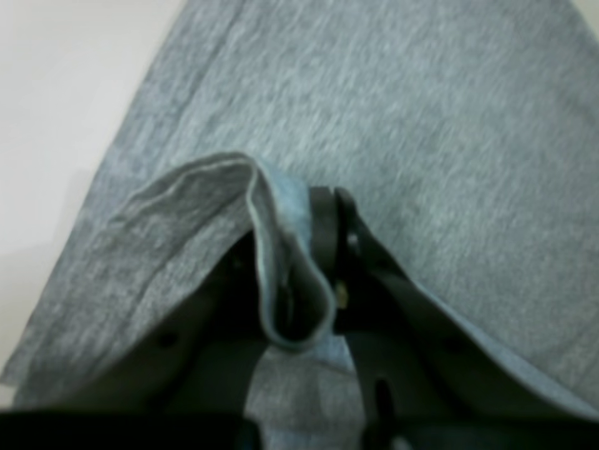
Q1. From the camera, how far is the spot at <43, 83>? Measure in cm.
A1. 13.8 centimeters

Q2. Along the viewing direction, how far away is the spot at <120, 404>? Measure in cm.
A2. 5.1 centimeters

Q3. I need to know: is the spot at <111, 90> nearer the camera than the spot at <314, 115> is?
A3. yes

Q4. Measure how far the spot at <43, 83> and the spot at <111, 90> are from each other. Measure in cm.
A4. 2.4 centimeters

